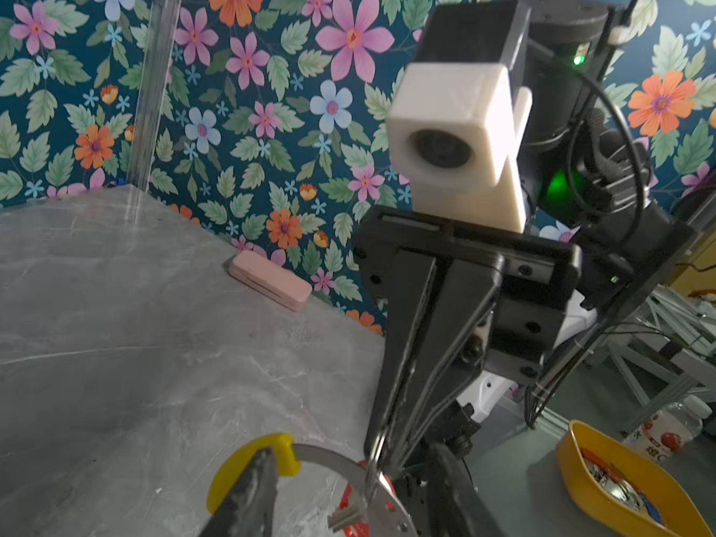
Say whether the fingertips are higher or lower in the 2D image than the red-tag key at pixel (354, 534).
Higher.

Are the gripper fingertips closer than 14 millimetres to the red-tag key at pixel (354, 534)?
No.

